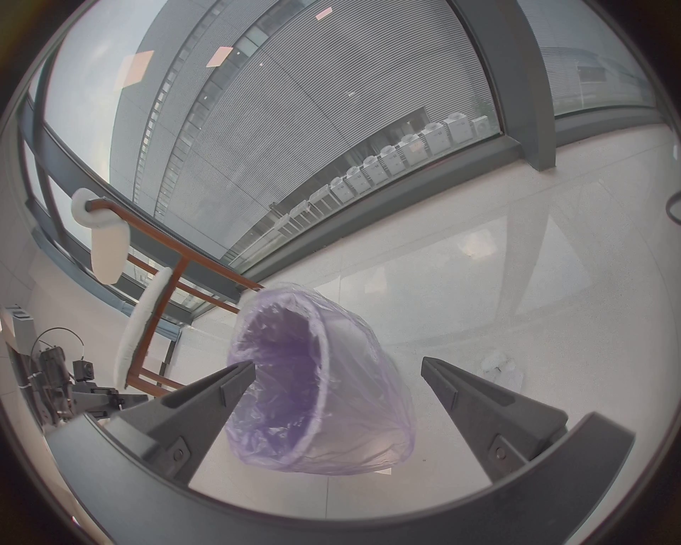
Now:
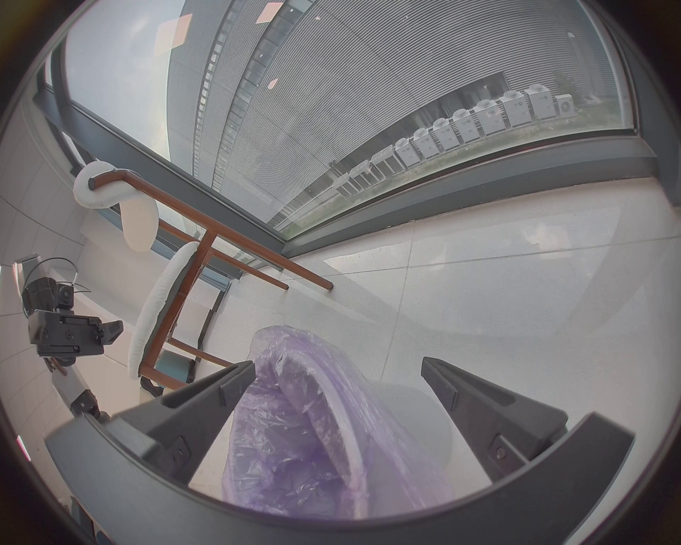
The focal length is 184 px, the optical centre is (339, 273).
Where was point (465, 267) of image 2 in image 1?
[377, 260]
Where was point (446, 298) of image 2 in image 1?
[368, 281]
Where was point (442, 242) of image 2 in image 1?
[362, 248]
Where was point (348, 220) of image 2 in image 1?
[293, 247]
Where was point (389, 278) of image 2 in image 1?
[329, 281]
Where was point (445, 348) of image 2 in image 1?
[373, 312]
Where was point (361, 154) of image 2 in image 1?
[299, 195]
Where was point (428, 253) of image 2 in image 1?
[353, 257]
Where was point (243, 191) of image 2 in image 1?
[200, 229]
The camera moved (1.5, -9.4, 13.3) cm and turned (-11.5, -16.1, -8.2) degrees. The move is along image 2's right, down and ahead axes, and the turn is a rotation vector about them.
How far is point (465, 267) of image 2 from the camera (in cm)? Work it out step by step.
In image 1: (377, 260)
Lens distortion: too large to triangulate
Depth ≈ 29.7 cm
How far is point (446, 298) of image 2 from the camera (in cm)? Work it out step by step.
In image 1: (368, 281)
Lens distortion: too large to triangulate
Depth ≈ 30.0 cm
